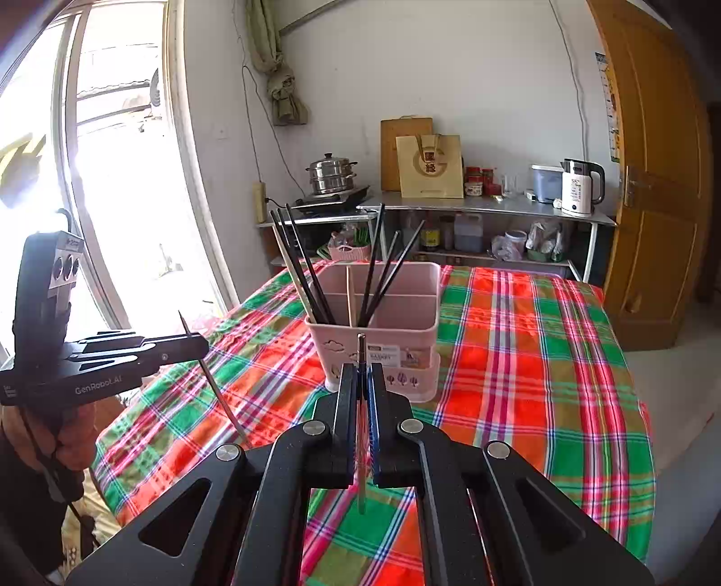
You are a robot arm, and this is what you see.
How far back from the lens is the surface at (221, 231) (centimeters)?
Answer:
131.3 centimeters
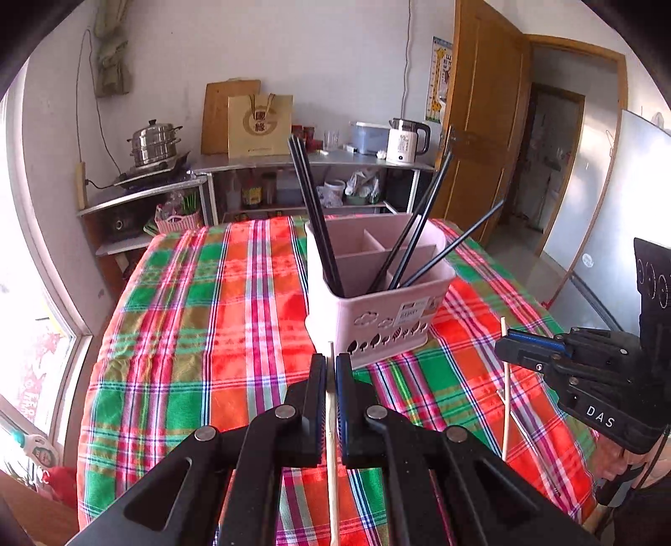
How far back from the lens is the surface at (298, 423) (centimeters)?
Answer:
7.6 centimeters
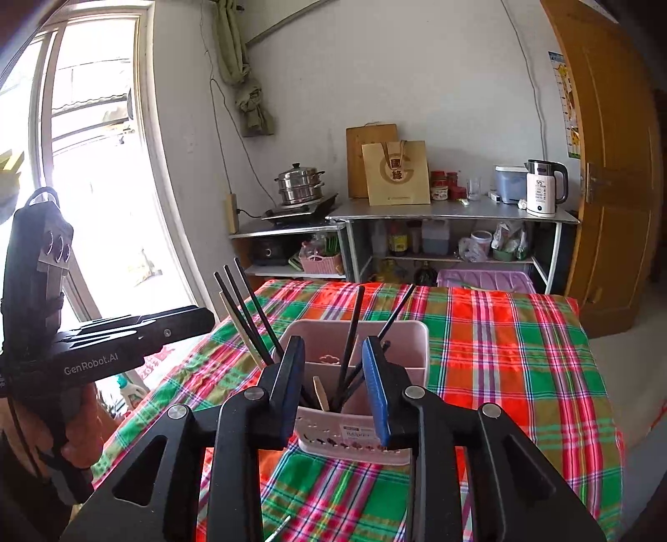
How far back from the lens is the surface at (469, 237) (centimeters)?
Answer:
135.0 centimeters
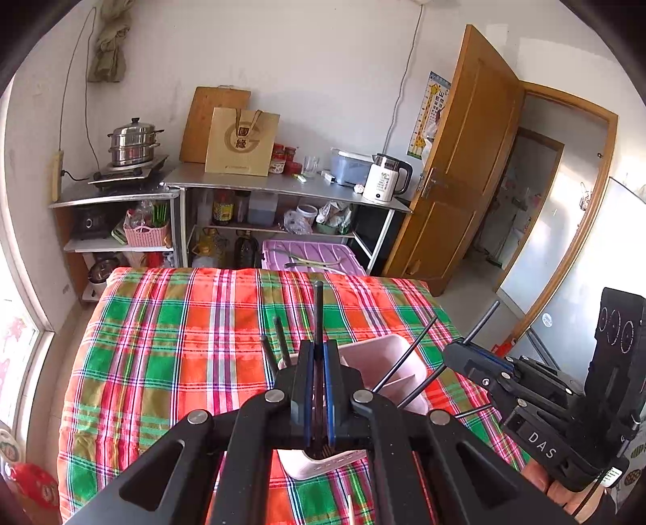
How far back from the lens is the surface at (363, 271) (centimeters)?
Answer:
136.5 centimeters
